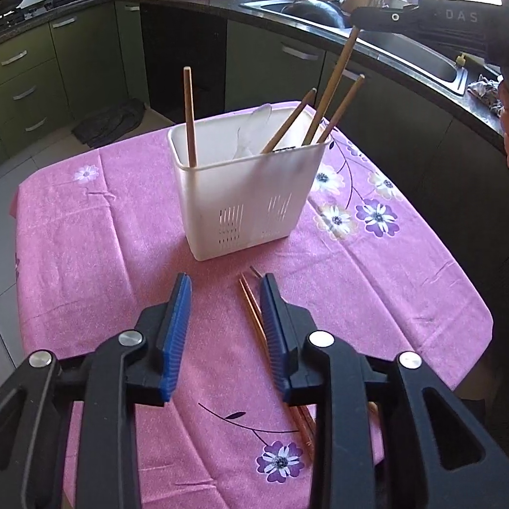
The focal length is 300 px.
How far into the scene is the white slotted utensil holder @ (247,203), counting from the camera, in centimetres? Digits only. 29.0
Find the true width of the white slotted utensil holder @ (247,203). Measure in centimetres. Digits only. 13.9
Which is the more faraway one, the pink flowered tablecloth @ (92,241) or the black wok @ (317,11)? black wok
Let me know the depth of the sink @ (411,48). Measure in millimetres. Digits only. 834
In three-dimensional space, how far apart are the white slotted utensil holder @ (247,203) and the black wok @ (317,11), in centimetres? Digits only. 94.4
